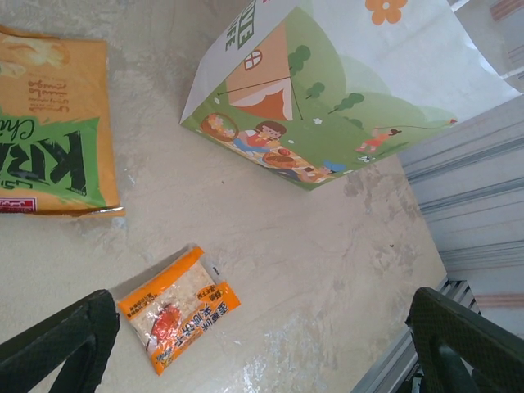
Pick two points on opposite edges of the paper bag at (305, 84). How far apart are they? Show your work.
Physical size ≈ 26.3 cm
Edges: (198, 132), (456, 17)
Apparent size = √((456 - 198)² + (132 - 17)²) = 282 px
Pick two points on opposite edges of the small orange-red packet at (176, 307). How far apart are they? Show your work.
Physical size ≈ 7.1 cm
Edges: (154, 278), (198, 336)
Apparent size = √((198 - 154)² + (336 - 278)²) = 73 px
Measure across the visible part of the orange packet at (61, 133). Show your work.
Physical size ≈ 14.8 cm
Edges: (61, 39), (61, 214)
Apparent size = 214 - 39 = 175 px
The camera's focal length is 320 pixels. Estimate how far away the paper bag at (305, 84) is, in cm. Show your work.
Distance from the camera = focal length · physical size / apparent size = 320 · 26.3 / 282 = 29.8 cm
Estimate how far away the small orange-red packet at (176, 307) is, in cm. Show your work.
Distance from the camera = focal length · physical size / apparent size = 320 · 7.1 / 73 = 31.1 cm
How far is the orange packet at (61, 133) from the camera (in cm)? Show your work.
Distance from the camera = focal length · physical size / apparent size = 320 · 14.8 / 175 = 27.1 cm
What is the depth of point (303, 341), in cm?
38.8
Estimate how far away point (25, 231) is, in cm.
25.6
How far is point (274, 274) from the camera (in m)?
0.392
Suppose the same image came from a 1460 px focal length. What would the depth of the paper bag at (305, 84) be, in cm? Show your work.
Distance from the camera = focal length · physical size / apparent size = 1460 · 26.3 / 282 = 136.2 cm
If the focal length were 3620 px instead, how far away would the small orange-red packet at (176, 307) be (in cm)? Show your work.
Distance from the camera = focal length · physical size / apparent size = 3620 · 7.1 / 73 = 352.1 cm
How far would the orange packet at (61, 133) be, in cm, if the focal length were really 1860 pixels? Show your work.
Distance from the camera = focal length · physical size / apparent size = 1860 · 14.8 / 175 = 157.3 cm
